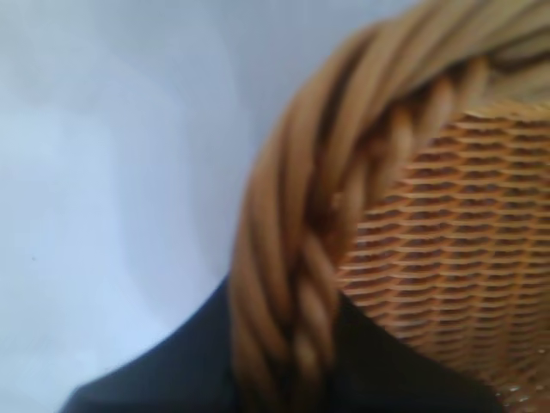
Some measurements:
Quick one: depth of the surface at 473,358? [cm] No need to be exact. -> 20 centimetres from the camera.
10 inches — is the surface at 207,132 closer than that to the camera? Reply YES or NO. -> YES
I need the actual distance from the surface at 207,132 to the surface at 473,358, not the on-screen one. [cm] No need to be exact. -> Roughly 15 centimetres.
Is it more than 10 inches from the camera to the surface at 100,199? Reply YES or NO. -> NO
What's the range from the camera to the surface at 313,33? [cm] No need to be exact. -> I'd estimate 16 centimetres.
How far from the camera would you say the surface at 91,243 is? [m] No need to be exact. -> 0.17 metres or so.
